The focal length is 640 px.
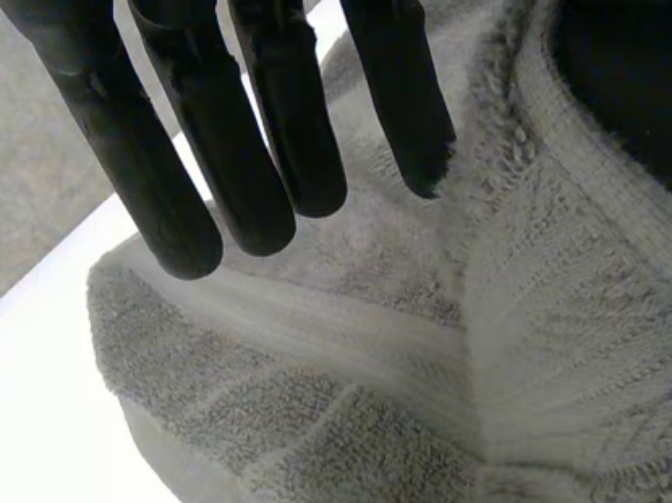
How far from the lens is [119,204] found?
64.1 cm

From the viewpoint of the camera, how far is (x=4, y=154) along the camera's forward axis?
2.092 ft

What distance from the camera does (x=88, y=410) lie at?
37.0 cm

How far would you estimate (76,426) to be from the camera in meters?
0.367

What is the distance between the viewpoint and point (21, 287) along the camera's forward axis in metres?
0.646

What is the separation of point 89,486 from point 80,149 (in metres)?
0.435

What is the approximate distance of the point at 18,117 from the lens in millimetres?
635

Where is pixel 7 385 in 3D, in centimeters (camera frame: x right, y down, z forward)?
(-24.4, 10.0, 47.8)

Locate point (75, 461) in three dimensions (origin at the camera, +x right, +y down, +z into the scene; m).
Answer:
(-0.139, 0.112, 0.339)

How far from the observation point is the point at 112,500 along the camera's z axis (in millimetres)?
294

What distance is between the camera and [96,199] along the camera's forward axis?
0.682 meters

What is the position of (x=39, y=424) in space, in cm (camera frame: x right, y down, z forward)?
(-18.4, 10.8, 39.8)

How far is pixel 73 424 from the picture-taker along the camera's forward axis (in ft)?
1.214
